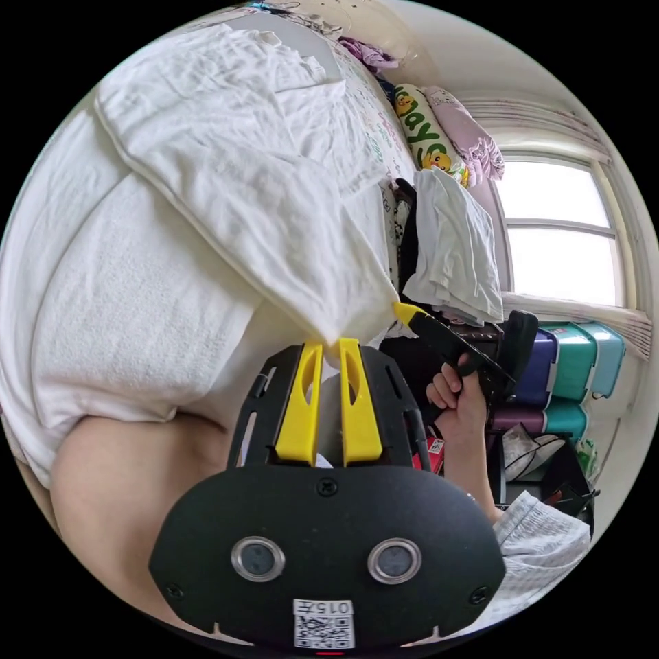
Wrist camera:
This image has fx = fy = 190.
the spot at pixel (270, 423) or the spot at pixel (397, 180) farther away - the spot at pixel (397, 180)
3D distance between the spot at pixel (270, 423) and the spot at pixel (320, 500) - 4 centimeters
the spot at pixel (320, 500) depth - 4 centimeters
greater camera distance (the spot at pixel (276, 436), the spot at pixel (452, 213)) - the spot at pixel (452, 213)
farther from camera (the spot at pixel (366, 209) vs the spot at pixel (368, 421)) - the spot at pixel (366, 209)
